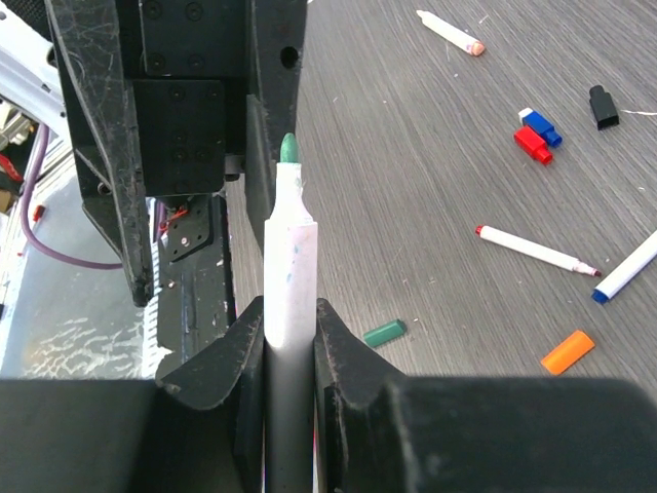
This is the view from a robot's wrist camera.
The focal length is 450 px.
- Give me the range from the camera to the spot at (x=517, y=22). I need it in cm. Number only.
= 41.8
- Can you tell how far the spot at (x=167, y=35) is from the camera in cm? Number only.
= 16.0
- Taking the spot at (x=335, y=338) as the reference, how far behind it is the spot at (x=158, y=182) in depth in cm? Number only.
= 8.4
